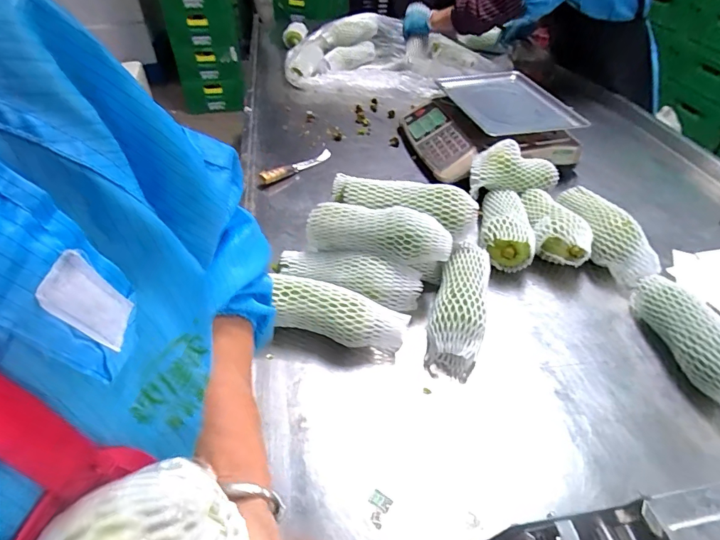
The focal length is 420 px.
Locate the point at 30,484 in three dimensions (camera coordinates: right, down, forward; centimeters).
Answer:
(-12.0, 7.8, 15.2)

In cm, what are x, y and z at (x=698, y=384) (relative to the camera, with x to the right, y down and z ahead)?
(45.7, 15.5, 56.2)

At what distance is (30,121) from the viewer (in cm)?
15.0

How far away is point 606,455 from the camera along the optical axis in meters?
0.507

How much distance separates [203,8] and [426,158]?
188.1 cm

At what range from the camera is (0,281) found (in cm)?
13.6

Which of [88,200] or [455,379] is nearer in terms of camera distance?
[88,200]

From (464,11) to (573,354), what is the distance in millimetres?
960

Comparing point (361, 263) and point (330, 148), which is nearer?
point (361, 263)

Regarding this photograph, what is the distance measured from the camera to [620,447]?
0.514 meters

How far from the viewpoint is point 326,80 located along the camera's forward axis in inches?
51.36

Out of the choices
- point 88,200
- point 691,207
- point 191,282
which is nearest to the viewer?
point 88,200

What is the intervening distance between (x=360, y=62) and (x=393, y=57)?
0.150m

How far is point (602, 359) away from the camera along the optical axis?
0.608 m

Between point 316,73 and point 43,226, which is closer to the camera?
point 43,226

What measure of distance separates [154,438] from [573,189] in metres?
0.825

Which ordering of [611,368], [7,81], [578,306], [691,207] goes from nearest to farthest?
[7,81]
[611,368]
[578,306]
[691,207]

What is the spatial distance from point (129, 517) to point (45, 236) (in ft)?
0.347

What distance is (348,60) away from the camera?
4.425 feet

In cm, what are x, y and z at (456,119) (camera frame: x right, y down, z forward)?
(21.7, -33.8, 94.6)

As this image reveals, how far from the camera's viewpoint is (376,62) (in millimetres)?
1457

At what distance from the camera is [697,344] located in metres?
0.557

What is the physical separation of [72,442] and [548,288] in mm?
715
